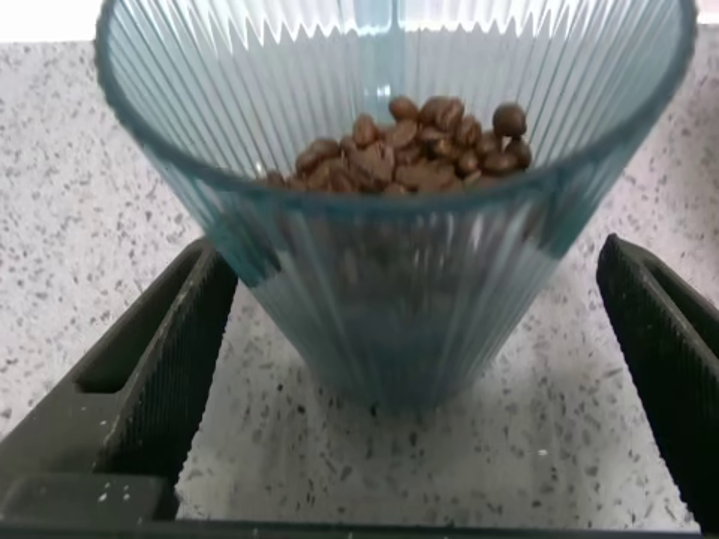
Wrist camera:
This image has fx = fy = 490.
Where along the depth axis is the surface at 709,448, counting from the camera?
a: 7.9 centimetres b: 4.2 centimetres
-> a
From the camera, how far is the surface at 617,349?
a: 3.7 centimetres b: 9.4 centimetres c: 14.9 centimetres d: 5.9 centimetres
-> c
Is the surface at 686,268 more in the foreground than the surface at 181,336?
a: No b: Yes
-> a
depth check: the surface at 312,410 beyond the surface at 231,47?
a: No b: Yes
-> b
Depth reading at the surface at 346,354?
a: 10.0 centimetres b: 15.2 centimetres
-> a
